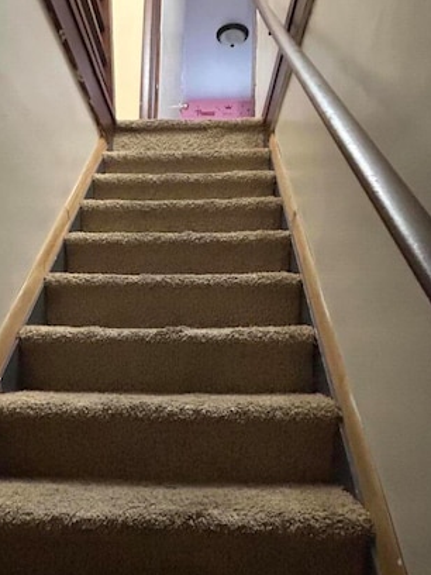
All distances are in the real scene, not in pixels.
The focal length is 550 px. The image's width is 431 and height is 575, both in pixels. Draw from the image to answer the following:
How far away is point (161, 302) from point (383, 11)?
0.89 meters

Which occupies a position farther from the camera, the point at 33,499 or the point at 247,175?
the point at 247,175

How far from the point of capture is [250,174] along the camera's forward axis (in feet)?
7.57

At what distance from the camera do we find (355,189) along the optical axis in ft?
4.13

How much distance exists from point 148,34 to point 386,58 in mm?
3514

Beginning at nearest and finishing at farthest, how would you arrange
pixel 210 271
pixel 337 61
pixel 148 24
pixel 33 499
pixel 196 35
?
1. pixel 33 499
2. pixel 337 61
3. pixel 210 271
4. pixel 148 24
5. pixel 196 35

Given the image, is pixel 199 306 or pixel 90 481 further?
pixel 199 306

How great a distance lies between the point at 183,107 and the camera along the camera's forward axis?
582 cm

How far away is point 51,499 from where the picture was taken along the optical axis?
39.3 inches

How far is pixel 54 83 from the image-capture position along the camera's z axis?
1933mm

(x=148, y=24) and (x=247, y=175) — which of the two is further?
(x=148, y=24)

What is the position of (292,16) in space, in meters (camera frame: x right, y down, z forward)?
(0.26, -0.94, 2.07)

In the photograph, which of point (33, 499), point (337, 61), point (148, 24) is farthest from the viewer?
point (148, 24)

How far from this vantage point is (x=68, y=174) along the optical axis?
203cm

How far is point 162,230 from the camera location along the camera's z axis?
2.05 m

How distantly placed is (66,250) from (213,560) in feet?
4.03

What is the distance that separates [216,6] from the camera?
5.79 metres

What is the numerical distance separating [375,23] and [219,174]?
1.23m

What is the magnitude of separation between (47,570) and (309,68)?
1.23 m

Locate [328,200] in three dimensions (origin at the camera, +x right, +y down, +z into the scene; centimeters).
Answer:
(29, -22, 149)

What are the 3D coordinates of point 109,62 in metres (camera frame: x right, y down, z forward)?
(-0.59, -1.20, 3.06)

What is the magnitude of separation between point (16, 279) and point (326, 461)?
36.7 inches

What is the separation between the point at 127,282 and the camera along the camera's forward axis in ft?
5.37
